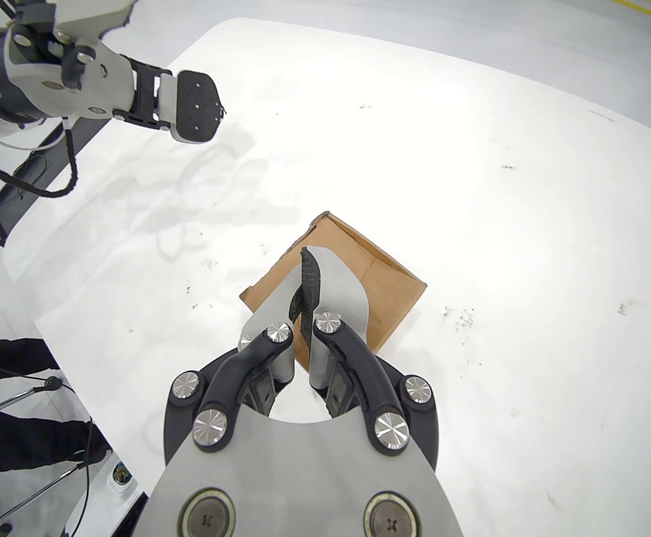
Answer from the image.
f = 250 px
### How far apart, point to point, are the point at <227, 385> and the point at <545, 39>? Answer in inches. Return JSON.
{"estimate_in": 82.7}

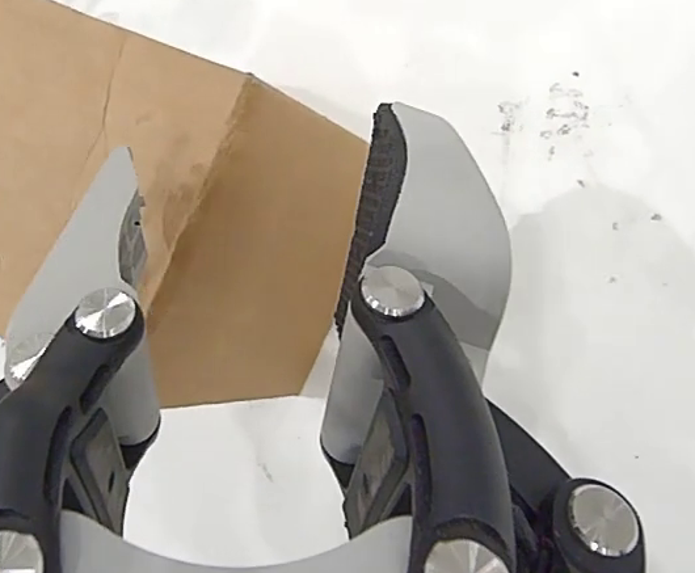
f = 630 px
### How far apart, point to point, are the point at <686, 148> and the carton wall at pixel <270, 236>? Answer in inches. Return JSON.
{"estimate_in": 4.0}

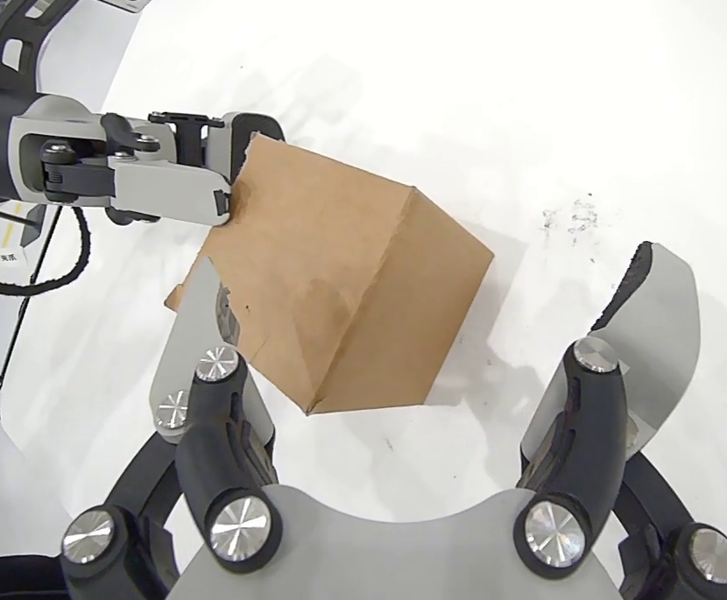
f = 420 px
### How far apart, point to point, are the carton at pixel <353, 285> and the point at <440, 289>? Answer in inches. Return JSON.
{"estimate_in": 1.8}

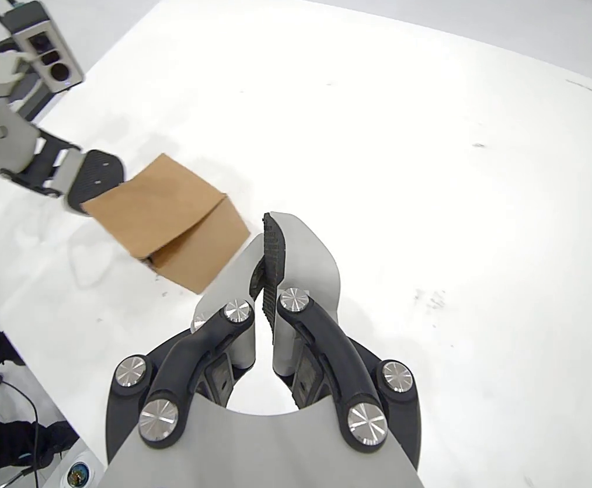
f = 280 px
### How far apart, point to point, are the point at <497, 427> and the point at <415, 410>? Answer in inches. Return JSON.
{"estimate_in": 8.1}

